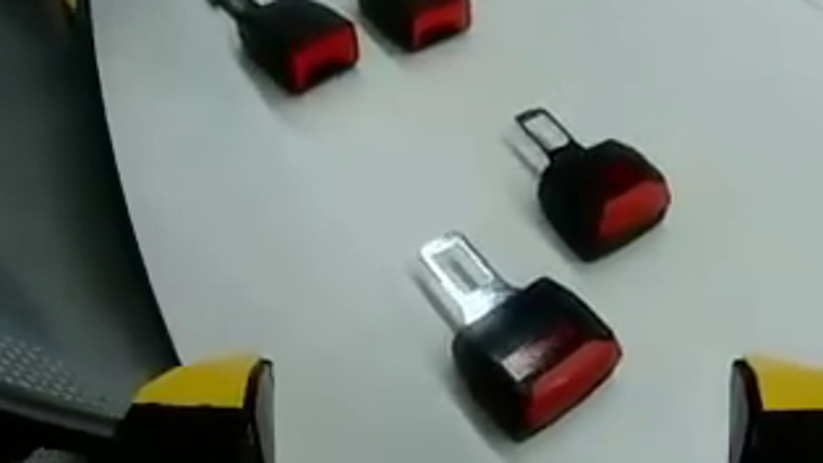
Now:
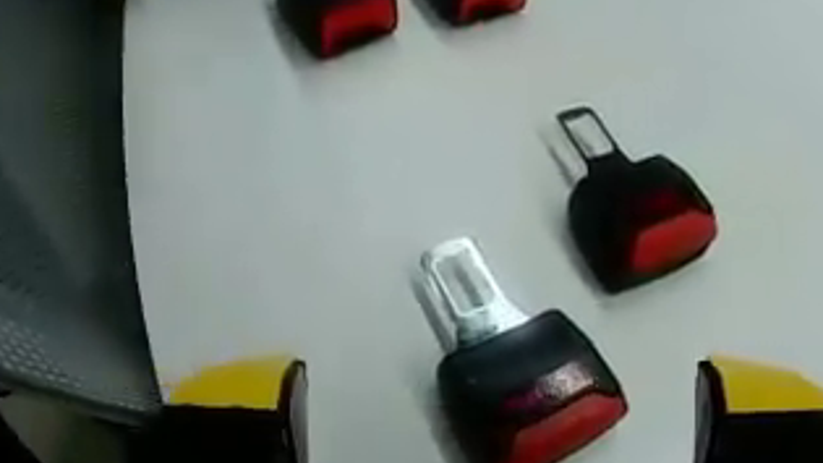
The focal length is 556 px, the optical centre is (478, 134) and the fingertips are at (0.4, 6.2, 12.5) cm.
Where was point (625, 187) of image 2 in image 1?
[584, 170]
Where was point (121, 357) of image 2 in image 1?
[141, 373]
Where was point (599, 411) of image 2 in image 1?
[600, 356]
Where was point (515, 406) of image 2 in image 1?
[526, 362]
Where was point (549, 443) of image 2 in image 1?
[562, 390]
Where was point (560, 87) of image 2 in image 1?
[513, 93]
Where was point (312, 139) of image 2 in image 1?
[296, 166]
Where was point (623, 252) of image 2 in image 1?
[591, 226]
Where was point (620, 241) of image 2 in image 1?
[587, 218]
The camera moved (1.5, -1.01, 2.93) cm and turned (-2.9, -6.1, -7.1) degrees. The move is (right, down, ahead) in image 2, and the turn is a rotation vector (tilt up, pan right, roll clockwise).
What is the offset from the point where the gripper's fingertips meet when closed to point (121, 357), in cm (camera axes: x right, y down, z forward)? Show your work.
Match in image 1: (141, 373)
Lens distortion: too large to triangulate
Depth ≈ 16.6 cm
Right of the camera ≈ -13.5 cm
Down from the camera ≈ 8.4 cm
Offset = (right, down, depth) − fingertips = (-13.5, 8.4, 16.6) − (0.4, 6.2, 12.5) = (-13.9, 2.2, 4.1) cm
Would the fingertips close on that exact spot? no
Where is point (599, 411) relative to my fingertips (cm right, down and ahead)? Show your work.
Match in image 1: (600, 356)
Lens distortion: too large to triangulate
Depth ≈ 15.6 cm
Right of the camera ≈ 3.8 cm
Down from the camera ≈ 8.7 cm
Offset = (right, down, depth) − fingertips = (3.8, 8.7, 15.6) − (0.4, 6.2, 12.5) = (3.4, 2.5, 3.1) cm
Would the fingertips close on that exact spot? no
